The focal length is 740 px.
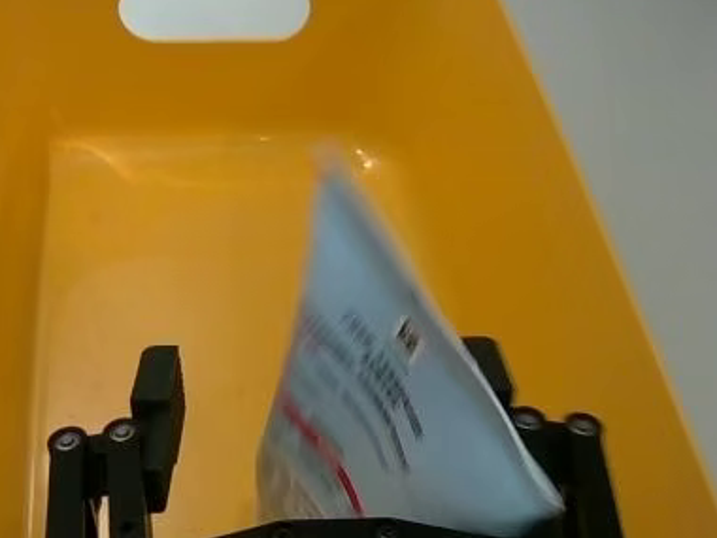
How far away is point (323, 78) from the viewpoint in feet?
1.138

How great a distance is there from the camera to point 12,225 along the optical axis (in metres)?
0.280

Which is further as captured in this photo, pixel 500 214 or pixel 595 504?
pixel 500 214

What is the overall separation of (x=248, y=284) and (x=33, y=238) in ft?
0.298

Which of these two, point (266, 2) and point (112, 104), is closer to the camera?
point (112, 104)

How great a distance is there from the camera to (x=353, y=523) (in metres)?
0.120

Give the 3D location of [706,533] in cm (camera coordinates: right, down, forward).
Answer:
(7.7, 5.9, 16.9)

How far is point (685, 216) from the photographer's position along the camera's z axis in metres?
0.365

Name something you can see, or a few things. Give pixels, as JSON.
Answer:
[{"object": "translucent pale-blue squeeze tube", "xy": [395, 380]}]

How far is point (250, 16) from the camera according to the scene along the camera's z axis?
1.384ft

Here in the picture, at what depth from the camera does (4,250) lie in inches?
10.56

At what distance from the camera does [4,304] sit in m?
0.261

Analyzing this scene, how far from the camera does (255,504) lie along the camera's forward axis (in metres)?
0.264

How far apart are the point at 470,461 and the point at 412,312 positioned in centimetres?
2.9

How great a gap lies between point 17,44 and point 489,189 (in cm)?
19.3

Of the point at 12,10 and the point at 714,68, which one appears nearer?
the point at 12,10

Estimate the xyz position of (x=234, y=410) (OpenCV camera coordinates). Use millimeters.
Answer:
(-48, 55, 282)

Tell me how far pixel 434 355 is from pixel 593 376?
0.096 meters
